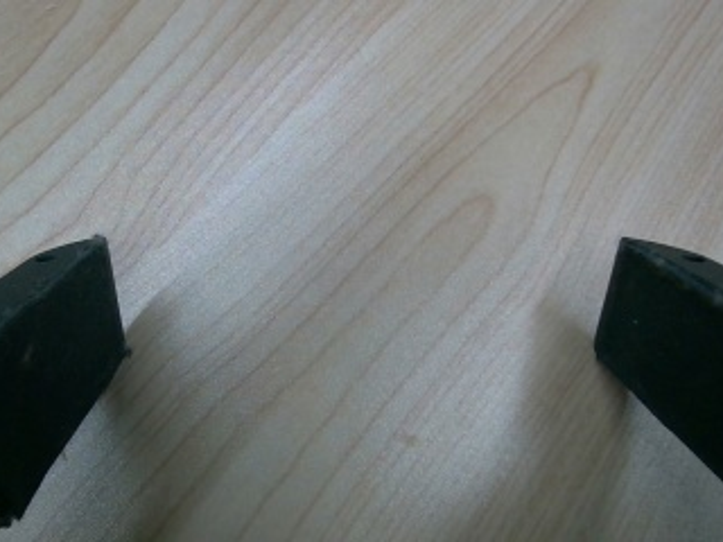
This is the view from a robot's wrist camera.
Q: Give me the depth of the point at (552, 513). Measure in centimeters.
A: 8.7 cm
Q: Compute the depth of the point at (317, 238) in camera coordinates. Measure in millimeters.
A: 103 mm
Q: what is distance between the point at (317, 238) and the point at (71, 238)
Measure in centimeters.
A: 5.2 cm
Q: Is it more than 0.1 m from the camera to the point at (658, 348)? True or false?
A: false
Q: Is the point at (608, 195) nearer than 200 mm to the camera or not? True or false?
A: true
